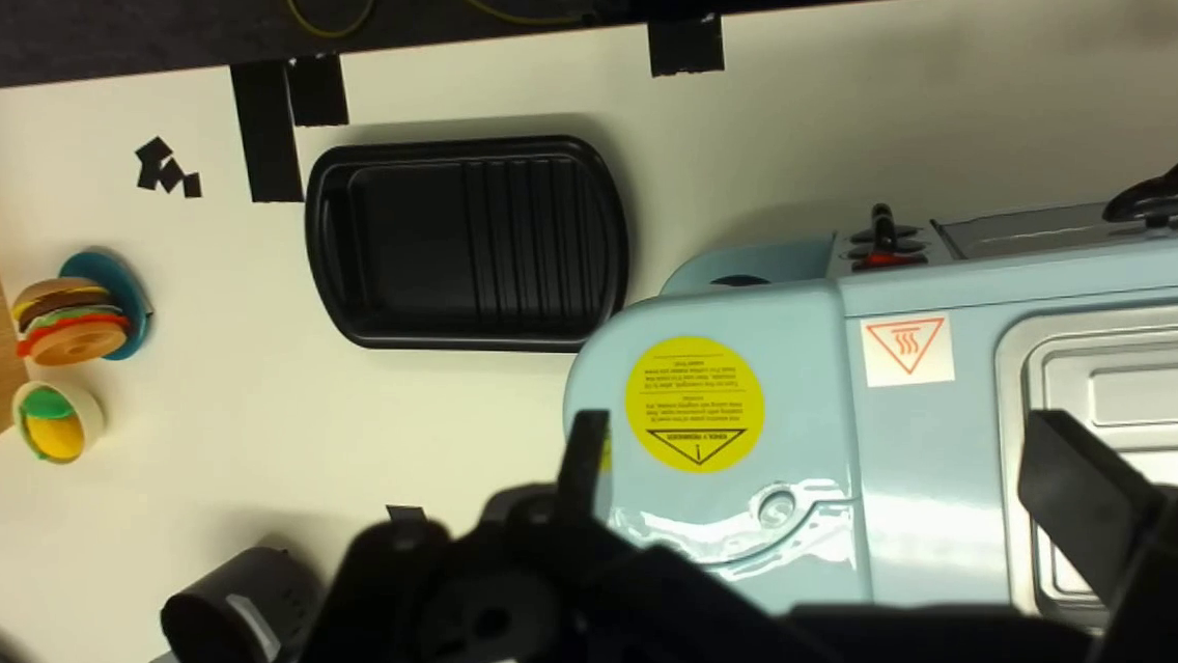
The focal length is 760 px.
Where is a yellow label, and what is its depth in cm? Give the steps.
Position in the image: (691, 389)
Endpoints: (625, 405), (763, 405)
Size in pixels = 763 - 625 = 138 px
True size: about 6.5 cm
Distance = focal length * true size / size in pixels = 760 * 6.5 / 138 = 35.8 cm
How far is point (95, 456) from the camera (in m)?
0.76
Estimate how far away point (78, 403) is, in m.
0.72
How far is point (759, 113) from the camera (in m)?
0.50
